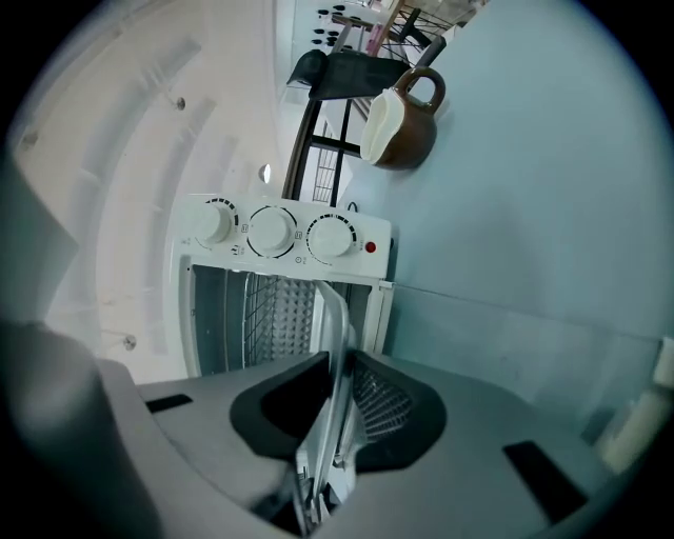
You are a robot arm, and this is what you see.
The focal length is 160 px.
Query: Along the viewing direction, how far away is the surface at column 487, row 310? A rough figure will do.
Result: 8 cm
Query: I'd like the distance from the camera to the surface at column 425, row 244. A rough figure will do.
Result: 15 cm
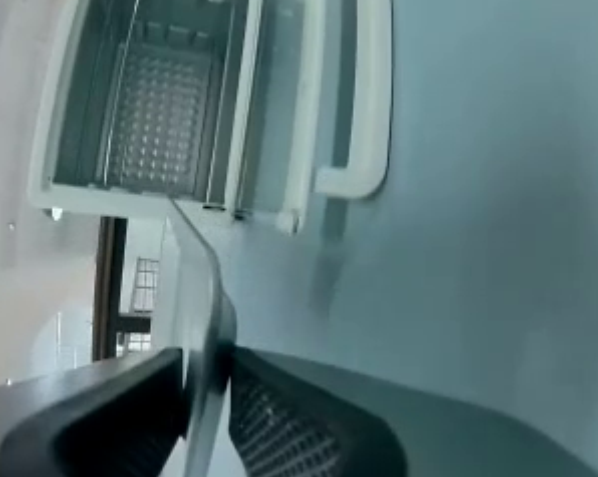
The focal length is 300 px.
Query: Along the viewing direction, how far away is the surface at column 255, row 103? A rough figure will do.
Result: 36 cm
Query: I'd like the distance from the camera to the surface at column 7, row 31. A rough figure will do.
Result: 228 cm
